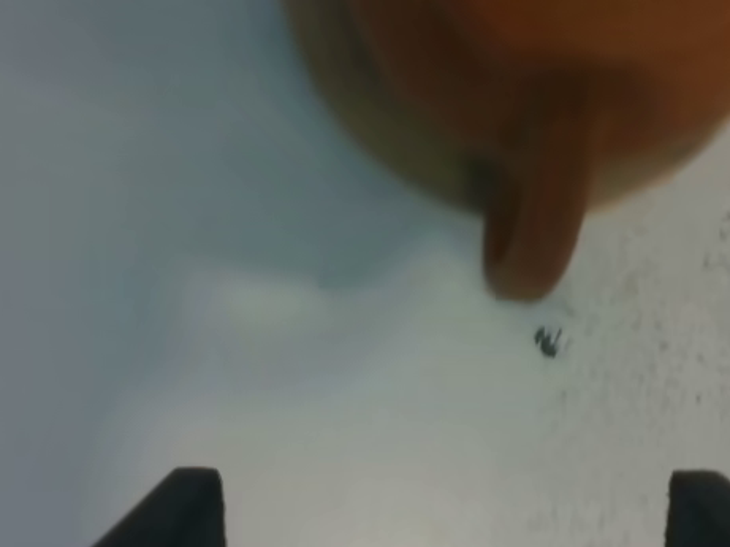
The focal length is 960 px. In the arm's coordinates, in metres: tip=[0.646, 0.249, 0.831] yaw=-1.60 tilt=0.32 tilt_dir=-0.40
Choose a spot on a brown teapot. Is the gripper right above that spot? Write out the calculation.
Brown teapot: at (580, 29)
Where the gripper would land: (391, 359)
Offset right in the picture: about 0.025 m
Offset up in the picture: about 0.064 m
Picture right, in the arm's axes = (cos(yaw), sin(yaw)) = (cos(-1.60), sin(-1.60)) = (-0.029, -1.000)
Picture up, in the arm's axes = (-sin(yaw), cos(yaw)) = (1.000, -0.029)
Move = offset right * picture right + offset up * picture up = 0.025 * (-0.029, -1.000) + 0.064 * (1.000, -0.029) = (0.063, -0.027) m
Goal = tip + move = (0.646, 0.249) + (0.063, -0.027) = (0.709, 0.222) m
Distance to move = sqrt(0.063^2 + (-0.027)^2) = 0.069 m
Lined up (within 0.02 m)? 0.069 >= 0.02, so no
